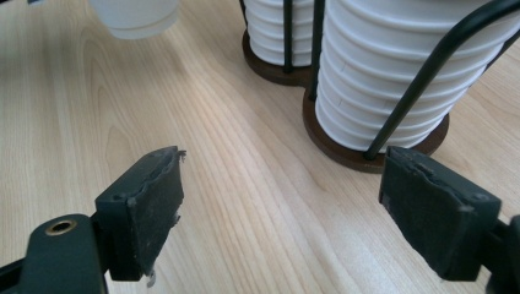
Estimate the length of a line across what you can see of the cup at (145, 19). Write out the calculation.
Actual size ≈ 5.7 cm
Endpoints: (101, 19), (175, 19)
Size in pixels = 175 - 101 = 74 px
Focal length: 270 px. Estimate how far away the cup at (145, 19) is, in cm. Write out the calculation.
Distance = focal length × actual size / size in pixels = 270 × 5.7 / 74 = 20.8 cm
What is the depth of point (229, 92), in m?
0.246
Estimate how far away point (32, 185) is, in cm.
22.1
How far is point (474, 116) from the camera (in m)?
0.204
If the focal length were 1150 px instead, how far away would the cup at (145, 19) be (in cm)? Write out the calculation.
Distance = focal length × actual size / size in pixels = 1150 × 5.7 / 74 = 88.6 cm
